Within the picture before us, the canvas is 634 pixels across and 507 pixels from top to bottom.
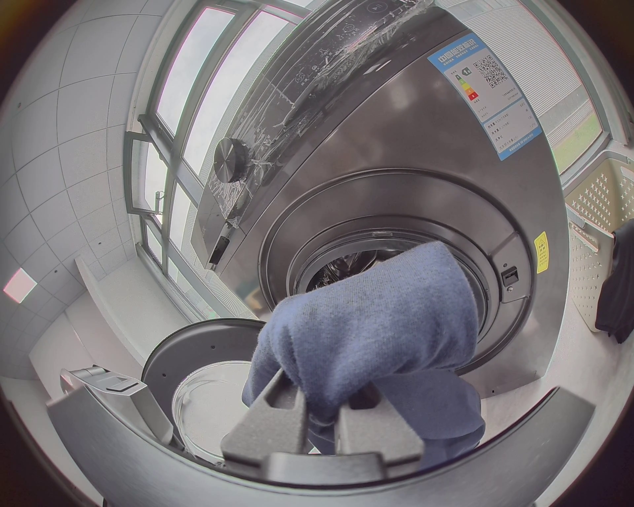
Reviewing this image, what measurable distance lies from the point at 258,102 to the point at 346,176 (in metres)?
0.13

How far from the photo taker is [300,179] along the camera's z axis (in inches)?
7.17

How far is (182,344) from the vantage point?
0.25 metres

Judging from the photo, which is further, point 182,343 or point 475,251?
point 182,343

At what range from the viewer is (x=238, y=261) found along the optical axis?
31.2 cm

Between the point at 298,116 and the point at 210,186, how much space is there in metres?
0.19

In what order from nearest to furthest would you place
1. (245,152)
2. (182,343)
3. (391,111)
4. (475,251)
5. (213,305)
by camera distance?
(391,111) → (475,251) → (245,152) → (182,343) → (213,305)

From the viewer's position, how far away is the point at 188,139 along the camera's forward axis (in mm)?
1137

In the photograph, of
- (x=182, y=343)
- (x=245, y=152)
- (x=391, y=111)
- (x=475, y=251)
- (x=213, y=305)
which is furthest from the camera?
(x=213, y=305)

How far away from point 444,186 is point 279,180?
0.573ft

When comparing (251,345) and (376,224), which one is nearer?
(376,224)

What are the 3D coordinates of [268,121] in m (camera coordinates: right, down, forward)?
(-0.053, -0.142, 0.153)

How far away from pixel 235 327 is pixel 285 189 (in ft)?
0.90

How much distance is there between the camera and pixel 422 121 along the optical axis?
4.33 inches

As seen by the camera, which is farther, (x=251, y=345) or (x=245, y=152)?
(x=251, y=345)

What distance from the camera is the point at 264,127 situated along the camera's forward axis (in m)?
0.16

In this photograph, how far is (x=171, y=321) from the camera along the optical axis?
267.5 cm

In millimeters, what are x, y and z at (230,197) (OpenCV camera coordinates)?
(-126, -81, 225)

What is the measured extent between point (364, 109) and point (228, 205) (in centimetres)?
21.5

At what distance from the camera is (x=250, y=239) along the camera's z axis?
0.27m

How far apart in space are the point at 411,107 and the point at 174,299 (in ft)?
14.23

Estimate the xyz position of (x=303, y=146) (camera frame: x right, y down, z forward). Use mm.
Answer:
(-14, -110, 158)

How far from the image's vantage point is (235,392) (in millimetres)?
240
